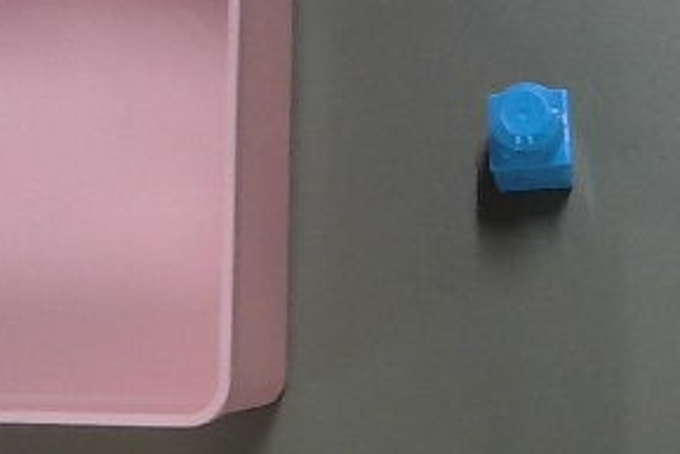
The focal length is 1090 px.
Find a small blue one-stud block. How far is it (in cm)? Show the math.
Position in the image: (530, 142)
Endpoints: (488, 137), (572, 137)
Apparent span = 572 - 488 = 84 px
Real span ≈ 3.3 cm
Distance = focal length * real span / apparent span = 1090 * 3.3 / 84 = 42.8 cm
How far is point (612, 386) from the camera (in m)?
0.432
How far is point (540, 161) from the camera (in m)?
0.418
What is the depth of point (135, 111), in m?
0.507
